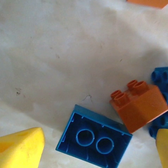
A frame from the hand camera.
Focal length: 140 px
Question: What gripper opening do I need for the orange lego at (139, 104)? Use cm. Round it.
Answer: 3 cm

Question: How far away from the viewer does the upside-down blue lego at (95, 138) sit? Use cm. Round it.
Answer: 11 cm

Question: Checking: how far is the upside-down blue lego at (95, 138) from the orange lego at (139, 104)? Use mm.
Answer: 44 mm

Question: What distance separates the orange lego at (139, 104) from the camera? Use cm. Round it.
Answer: 9 cm

